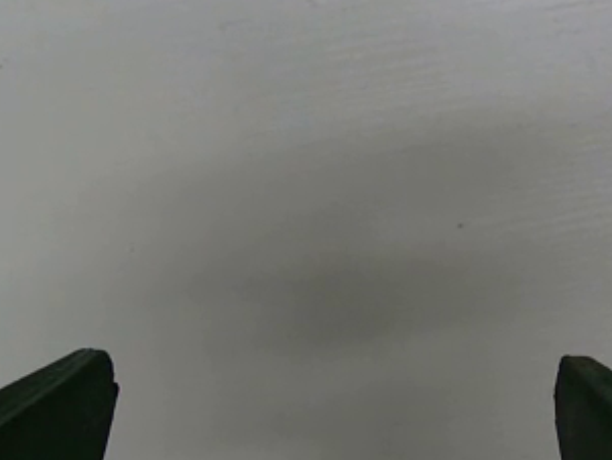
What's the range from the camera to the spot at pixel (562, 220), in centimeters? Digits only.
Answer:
26.7
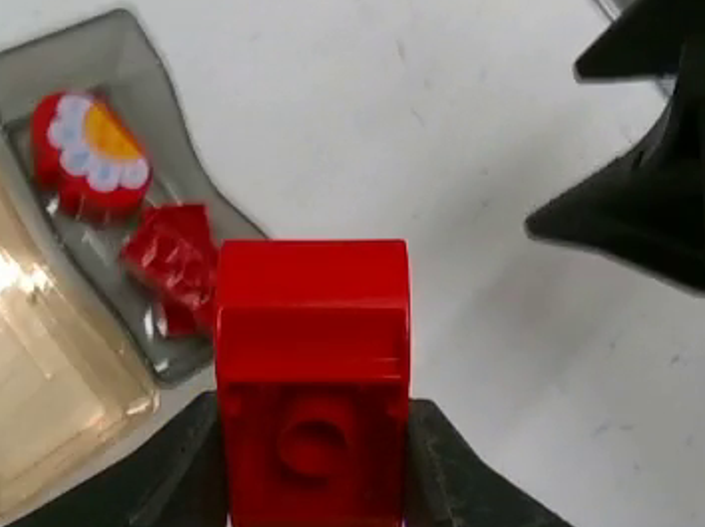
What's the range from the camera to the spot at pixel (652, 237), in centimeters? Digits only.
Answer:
28.8
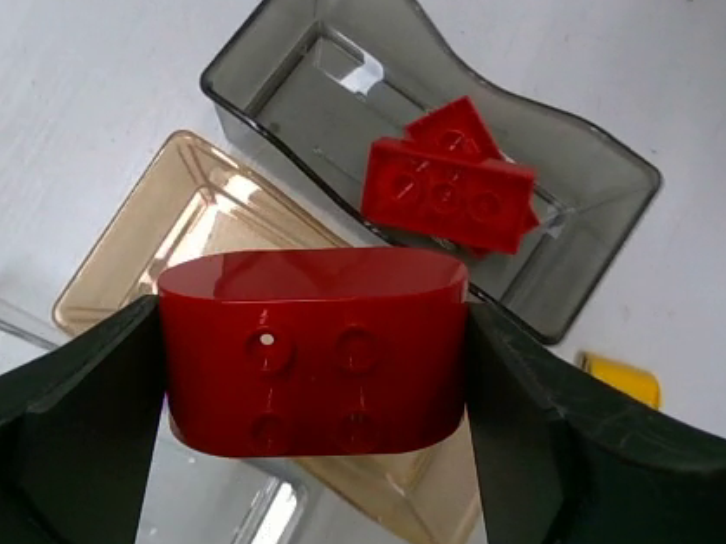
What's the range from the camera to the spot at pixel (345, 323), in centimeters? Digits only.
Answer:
12.0
